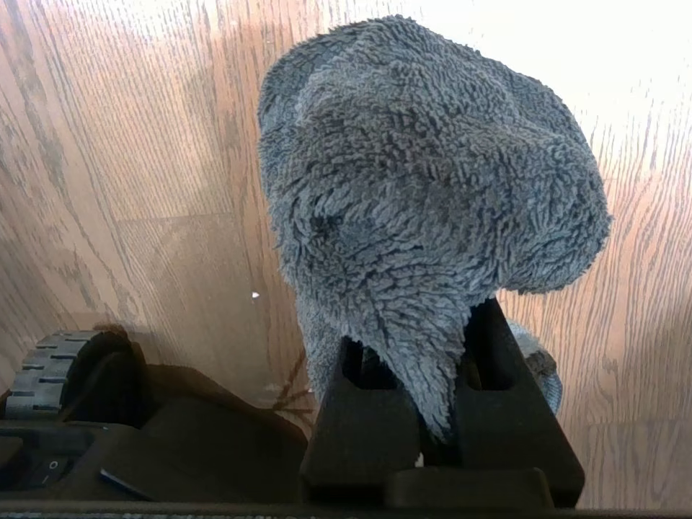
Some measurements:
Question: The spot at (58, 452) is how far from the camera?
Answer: 15.2 inches.

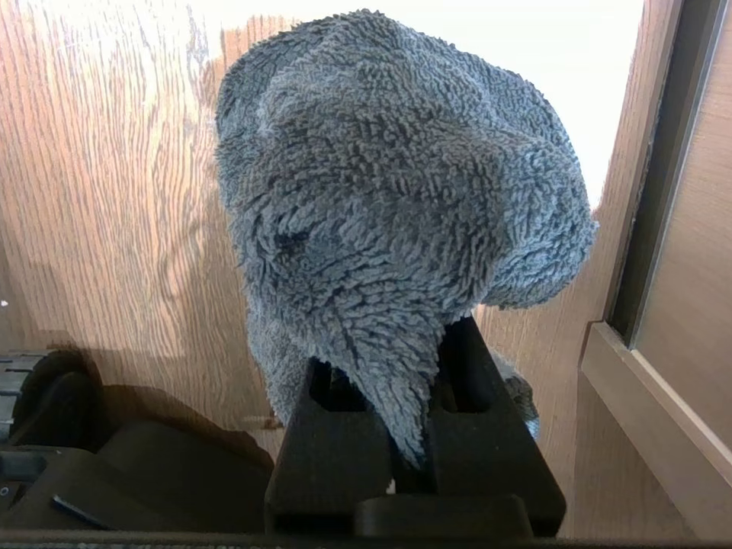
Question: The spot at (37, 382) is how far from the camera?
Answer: 17.1 inches.

